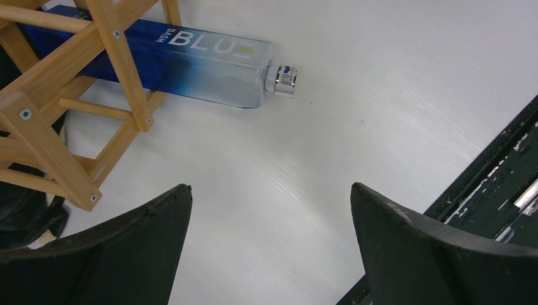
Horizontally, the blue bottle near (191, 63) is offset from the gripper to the left.
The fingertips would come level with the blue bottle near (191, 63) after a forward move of 174 mm.
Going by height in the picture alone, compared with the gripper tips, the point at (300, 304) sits lower.
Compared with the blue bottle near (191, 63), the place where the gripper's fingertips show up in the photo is lower.
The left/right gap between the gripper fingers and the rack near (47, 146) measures 163 mm to the left.
